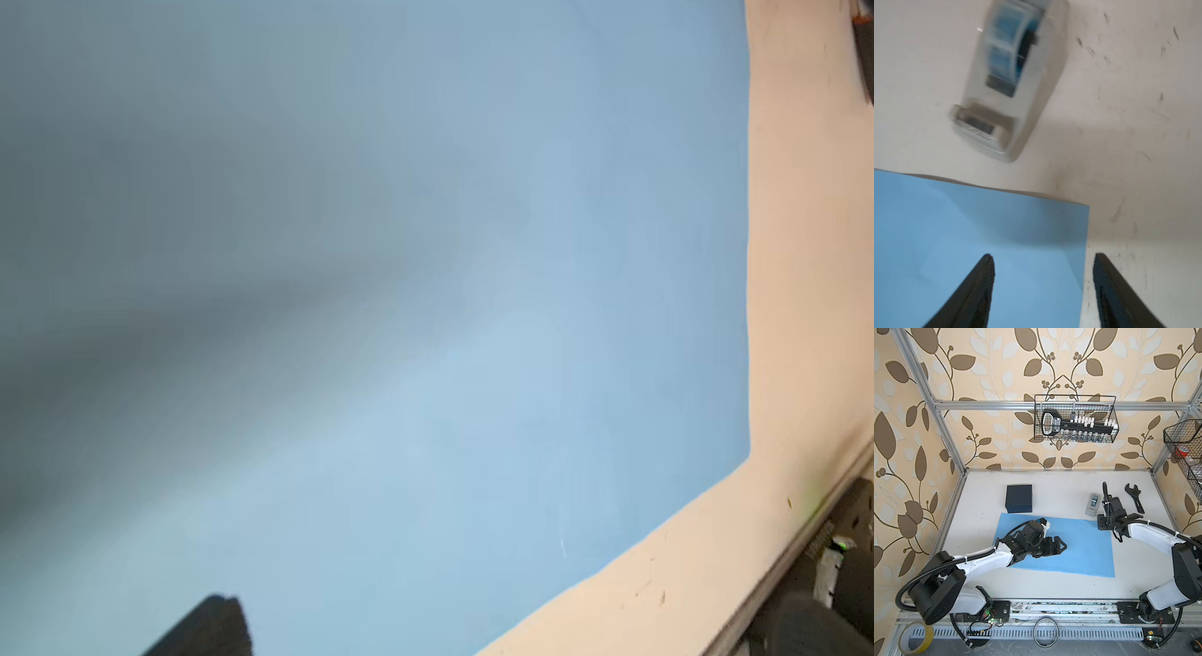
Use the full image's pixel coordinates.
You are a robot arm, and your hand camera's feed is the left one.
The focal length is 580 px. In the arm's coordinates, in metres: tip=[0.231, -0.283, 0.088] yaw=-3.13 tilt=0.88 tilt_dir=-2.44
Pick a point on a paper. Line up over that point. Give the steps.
Paper: at (405, 233)
Spot straight below the gripper: (306, 523)
Gap right in the picture ≈ 0.026 m
Gap up in the picture ≈ 0.073 m
Picture right, in the arm's axes = (cos(yaw), sin(yaw)) = (cos(-3.13), sin(-3.13)) = (-1.000, -0.012)
Picture up, in the arm's axes = (-sin(yaw), cos(yaw)) = (0.012, -1.000)
Move = gap right * picture right + gap up * picture up = 0.026 * (-1.000, -0.012) + 0.073 * (0.012, -1.000) = (-0.025, -0.073) m
Target = tip + move = (0.231, -0.283) + (-0.025, -0.073) = (0.206, -0.356) m
Length of the move = sqrt((-0.025)^2 + (-0.073)^2) = 0.077 m
Lined up to begin with (within 0.02 m)? 0.077 >= 0.02, so no
